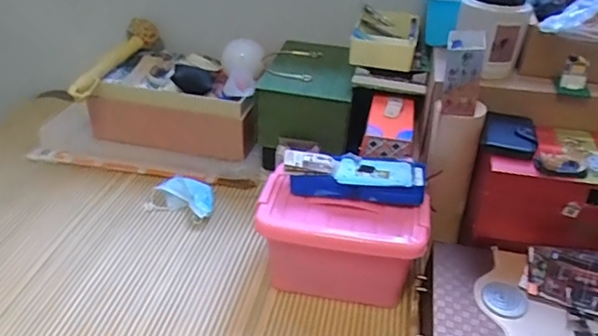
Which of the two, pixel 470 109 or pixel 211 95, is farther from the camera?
pixel 211 95

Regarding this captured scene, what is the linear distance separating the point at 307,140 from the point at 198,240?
27.7cm

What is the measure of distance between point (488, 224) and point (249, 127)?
1.561 feet

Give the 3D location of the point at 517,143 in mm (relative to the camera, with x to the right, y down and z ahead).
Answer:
(319, -37, 739)

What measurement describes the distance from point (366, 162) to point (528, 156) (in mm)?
239

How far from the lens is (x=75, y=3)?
1.489 m

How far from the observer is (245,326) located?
29.99 inches

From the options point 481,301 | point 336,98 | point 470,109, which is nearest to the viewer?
point 481,301

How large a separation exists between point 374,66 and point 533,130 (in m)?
0.312

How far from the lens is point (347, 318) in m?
0.777

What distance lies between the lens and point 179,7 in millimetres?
1421

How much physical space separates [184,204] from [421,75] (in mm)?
512

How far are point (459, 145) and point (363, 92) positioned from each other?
23.2cm

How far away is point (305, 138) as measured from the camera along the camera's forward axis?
99.2cm

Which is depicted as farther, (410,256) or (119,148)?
(119,148)

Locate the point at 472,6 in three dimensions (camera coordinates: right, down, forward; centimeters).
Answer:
(27.0, -25.2, 78.7)

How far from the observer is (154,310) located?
0.786m

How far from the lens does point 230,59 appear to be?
3.512ft

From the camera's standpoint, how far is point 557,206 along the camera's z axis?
0.711 meters

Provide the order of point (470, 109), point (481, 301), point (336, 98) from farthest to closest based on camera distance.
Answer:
point (336, 98) → point (470, 109) → point (481, 301)

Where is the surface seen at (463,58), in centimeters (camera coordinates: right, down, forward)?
(22.7, -15.1, 69.6)

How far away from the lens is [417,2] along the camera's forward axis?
1090 millimetres

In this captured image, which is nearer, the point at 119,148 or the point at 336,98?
the point at 336,98
